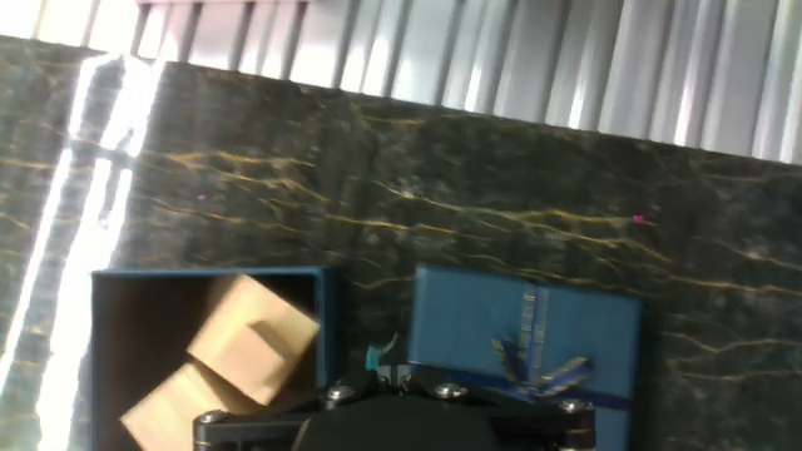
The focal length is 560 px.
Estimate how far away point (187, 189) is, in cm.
42.5
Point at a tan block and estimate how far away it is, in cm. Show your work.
Pixel: (255, 337)
Edges: (213, 312), (294, 366)
Size in the image = √((294 − 213)² + (366 − 312)²) = 97 px
True size ≈ 6.2 cm
Distance = focal length × true size ÷ size in the image = 560 × 6.2 ÷ 97 = 35.8 cm
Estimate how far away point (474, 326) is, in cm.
38.2
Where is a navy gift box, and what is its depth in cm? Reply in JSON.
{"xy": [564, 323], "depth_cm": 38.1}
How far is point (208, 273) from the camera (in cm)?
35.4
